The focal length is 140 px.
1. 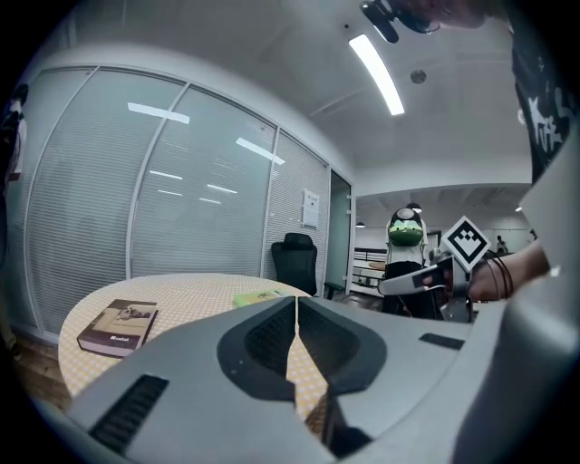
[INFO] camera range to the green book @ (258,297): 0.5 m
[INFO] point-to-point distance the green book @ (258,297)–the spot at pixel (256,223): 0.8 m
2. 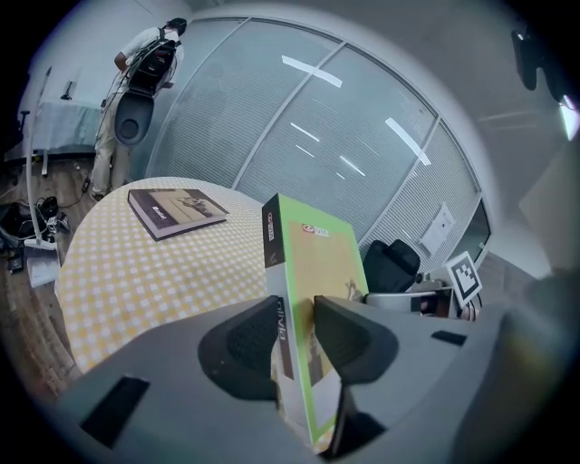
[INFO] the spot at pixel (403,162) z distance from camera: 0.8 m
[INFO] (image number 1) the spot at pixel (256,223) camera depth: 1.3 m
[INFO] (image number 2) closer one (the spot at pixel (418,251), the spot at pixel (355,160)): the spot at pixel (355,160)
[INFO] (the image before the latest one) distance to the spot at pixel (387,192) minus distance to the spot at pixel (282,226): 0.8 m
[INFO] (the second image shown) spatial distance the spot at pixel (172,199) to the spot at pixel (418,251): 1.7 m
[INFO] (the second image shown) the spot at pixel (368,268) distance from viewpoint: 1.0 m
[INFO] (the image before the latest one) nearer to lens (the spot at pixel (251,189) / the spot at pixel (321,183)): the spot at pixel (251,189)
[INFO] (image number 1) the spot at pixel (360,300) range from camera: 2.2 m
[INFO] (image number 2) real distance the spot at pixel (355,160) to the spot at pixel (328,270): 1.0 m
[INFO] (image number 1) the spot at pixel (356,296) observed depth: 2.5 m
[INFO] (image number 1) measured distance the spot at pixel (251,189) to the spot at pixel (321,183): 1.2 m
